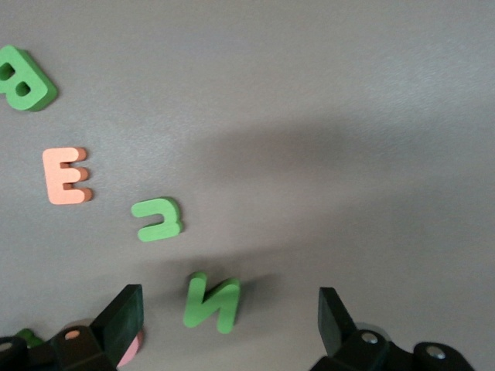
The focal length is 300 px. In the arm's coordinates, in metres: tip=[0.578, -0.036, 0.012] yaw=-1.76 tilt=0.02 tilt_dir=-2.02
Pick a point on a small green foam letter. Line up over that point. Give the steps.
Small green foam letter: pixel (222, 299)
Spot straight below the gripper: (231, 293)
Gap right in the image ≈ -0.005 m
Gap up in the image ≈ -0.004 m
Image right, in the arm's axes = (cos(yaw), sin(yaw)) = (cos(-1.76), sin(-1.76)) = (-0.188, -0.982)
Image up, in the arm's axes = (-sin(yaw), cos(yaw)) = (0.982, -0.188)
Move = gap right * image right + gap up * image up = -0.005 * (-0.188, -0.982) + (-0.004) * (0.982, -0.188) = (-0.003, 0.006) m
Target = tip + move = (0.578, -0.036) + (-0.003, 0.006) = (0.575, -0.030) m
Length of the move = sqrt((-0.003)^2 + 0.006^2) = 0.007 m
Lined up to begin with (within 0.02 m)? 0.007 < 0.02, so yes
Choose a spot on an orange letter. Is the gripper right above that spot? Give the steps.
Orange letter: pixel (59, 174)
Spot straight below the gripper: (231, 293)
Gap right in the image ≈ -0.093 m
Gap up in the image ≈ 0.072 m
Image right, in the arm's axes = (cos(yaw), sin(yaw)) = (cos(-1.76), sin(-1.76)) = (-0.188, -0.982)
Image up, in the arm's axes = (-sin(yaw), cos(yaw)) = (0.982, -0.188)
Move = gap right * image right + gap up * image up = -0.093 * (-0.188, -0.982) + 0.072 * (0.982, -0.188) = (0.088, 0.078) m
Target = tip + move = (0.578, -0.036) + (0.088, 0.078) = (0.666, 0.042) m
Length of the move = sqrt(0.088^2 + 0.078^2) = 0.118 m
Lined up (within 0.02 m)? 0.118 >= 0.02, so no
